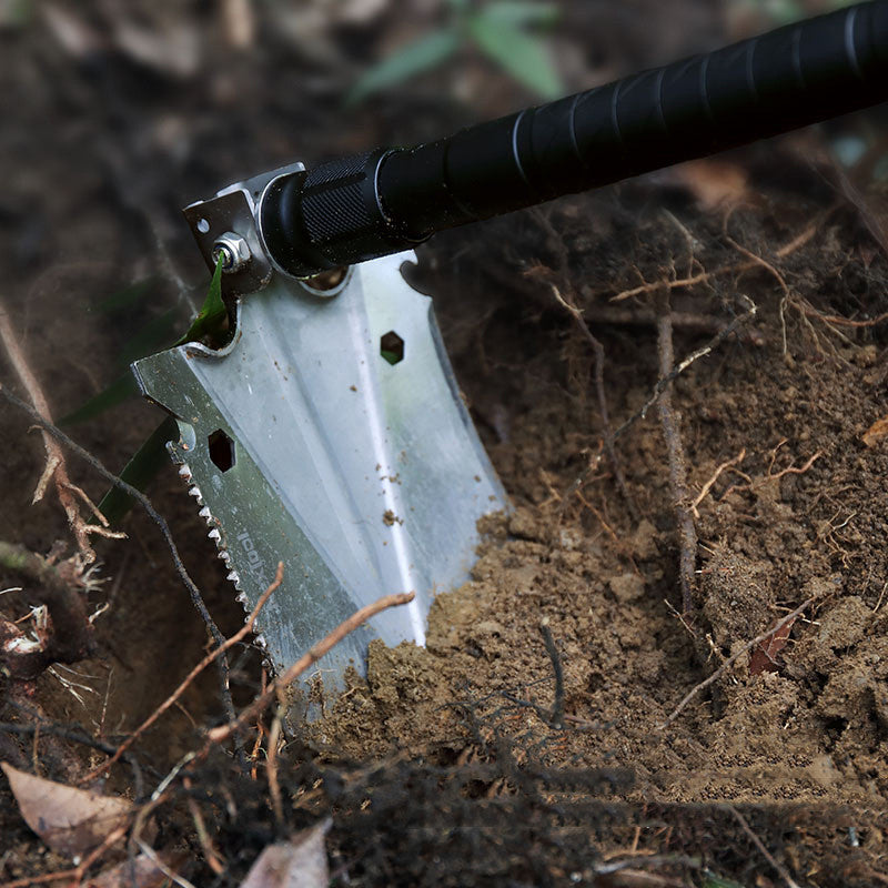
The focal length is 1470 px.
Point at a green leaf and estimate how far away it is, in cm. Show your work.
Position in the image: (405, 63)
Endpoints: (345, 99), (456, 34)
Span in the image = sqrt((456 - 345)^2 + (99 - 34)^2) = 129 px
True span: about 6.3 cm
Depth = focal length * true span / span in the image = 1470 * 6.3 / 129 = 71.8 cm
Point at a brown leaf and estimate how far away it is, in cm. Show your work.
Position in the image: (713, 182)
Endpoints: (670, 171), (747, 190)
Span in the image = sqrt((747 - 670)^2 + (190 - 171)^2) = 79 px
True span: about 3.3 cm
Depth = focal length * true span / span in the image = 1470 * 3.3 / 79 = 61.4 cm
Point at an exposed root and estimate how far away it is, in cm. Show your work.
Position in the image: (675, 461)
Endpoints: (662, 294), (690, 609)
Span in the image = sqrt((690 - 662)^2 + (609 - 294)^2) = 316 px
True span: about 12.2 cm
Depth = focal length * true span / span in the image = 1470 * 12.2 / 316 = 56.8 cm
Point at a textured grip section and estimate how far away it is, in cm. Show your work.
Position in the image: (328, 217)
Endpoints: (263, 239), (377, 200)
Span in the image = sqrt((377 - 263)^2 + (239 - 200)^2) = 120 px
True span: about 4.4 cm
Depth = focal length * true span / span in the image = 1470 * 4.4 / 120 = 53.9 cm
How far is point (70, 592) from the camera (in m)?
0.47
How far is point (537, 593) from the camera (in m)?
0.56
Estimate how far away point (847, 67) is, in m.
0.43
